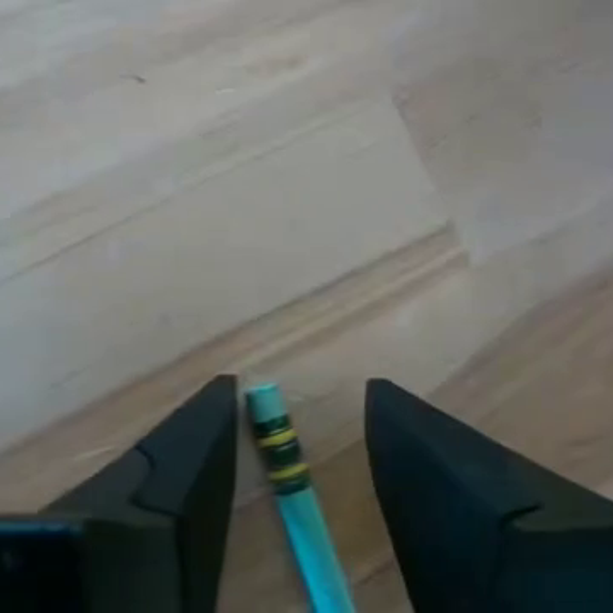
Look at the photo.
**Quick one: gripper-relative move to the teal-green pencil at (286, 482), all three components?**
left: 0.5 cm, down: 1.3 cm, back: 0.6 cm

